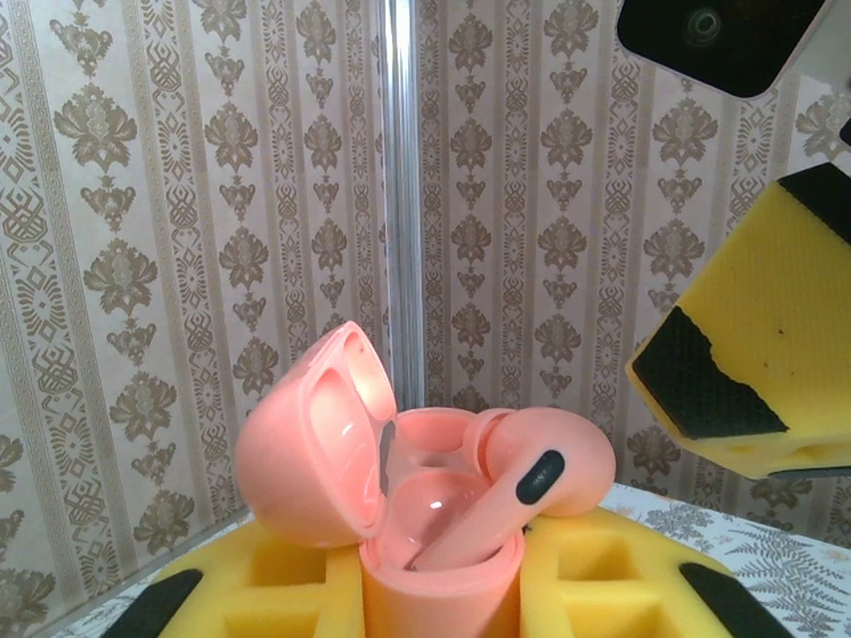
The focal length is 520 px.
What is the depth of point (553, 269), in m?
0.714
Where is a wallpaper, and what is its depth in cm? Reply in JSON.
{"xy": [193, 198], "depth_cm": 54.6}
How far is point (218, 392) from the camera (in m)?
0.602
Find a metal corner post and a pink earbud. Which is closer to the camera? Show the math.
Metal corner post: at (406, 225), depth ≈ 81.4 cm
Pink earbud: at (548, 459), depth ≈ 6.6 cm
Depths: 6.6 < 81.4
Answer: pink earbud
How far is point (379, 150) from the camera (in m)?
0.782
